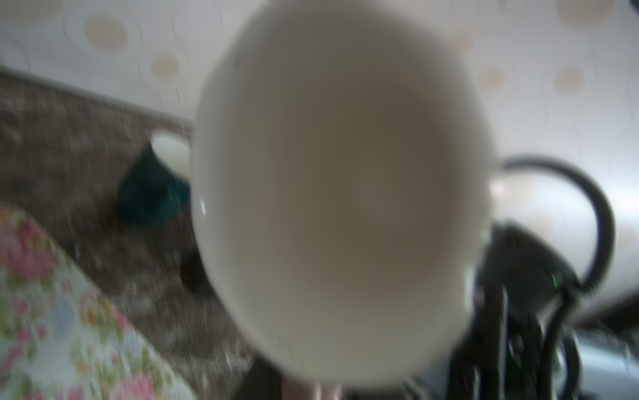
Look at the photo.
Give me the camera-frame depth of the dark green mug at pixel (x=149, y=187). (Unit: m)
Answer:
Roughly 0.277 metres.
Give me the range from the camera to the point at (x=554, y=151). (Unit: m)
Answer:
It's roughly 0.529 metres from the lens.
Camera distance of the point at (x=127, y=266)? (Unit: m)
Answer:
About 0.276 metres from the camera.
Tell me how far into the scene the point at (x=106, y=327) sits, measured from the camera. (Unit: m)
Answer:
Roughly 0.222 metres.
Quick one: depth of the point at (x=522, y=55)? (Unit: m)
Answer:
About 0.527 metres.
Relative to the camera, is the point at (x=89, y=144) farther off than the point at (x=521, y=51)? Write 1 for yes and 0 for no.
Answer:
0
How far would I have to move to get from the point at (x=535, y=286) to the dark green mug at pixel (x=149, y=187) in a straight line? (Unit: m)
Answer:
roughly 0.403 metres
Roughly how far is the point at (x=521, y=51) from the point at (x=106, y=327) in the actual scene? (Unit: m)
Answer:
Around 0.879 metres, point to point.
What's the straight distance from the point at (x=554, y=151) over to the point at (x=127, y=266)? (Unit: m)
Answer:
roughly 0.858 metres
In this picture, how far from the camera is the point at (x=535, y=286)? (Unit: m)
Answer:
The point at (x=535, y=286) sits about 0.177 metres away.
